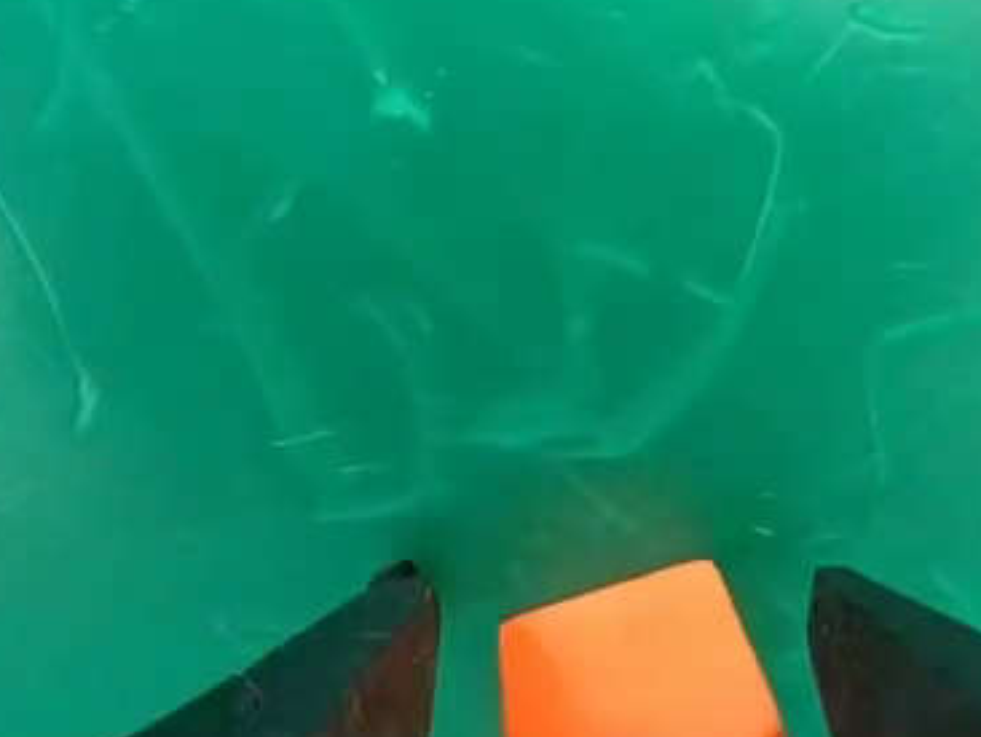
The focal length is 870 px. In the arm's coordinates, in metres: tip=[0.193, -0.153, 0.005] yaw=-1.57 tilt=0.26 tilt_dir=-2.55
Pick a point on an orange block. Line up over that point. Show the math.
Orange block: pixel (623, 682)
Spot straight below the gripper: (629, 601)
Gap right in the picture: about -0.003 m
Gap up in the picture: about -0.003 m
Picture right, in the arm's axes = (cos(yaw), sin(yaw)) = (cos(-1.57), sin(-1.57)) = (0.001, -1.000)
Picture up, in the arm's axes = (-sin(yaw), cos(yaw)) = (1.000, 0.001)
Move = gap right * picture right + gap up * picture up = -0.003 * (0.001, -1.000) + (-0.003) * (1.000, 0.001) = (-0.003, 0.003) m
New position = tip + move = (0.193, -0.153) + (-0.003, 0.003) = (0.190, -0.150) m
Distance to move = sqrt((-0.003)^2 + 0.003^2) = 0.004 m
Lined up before the move (within 0.02 m)? 0.004 < 0.02, so yes
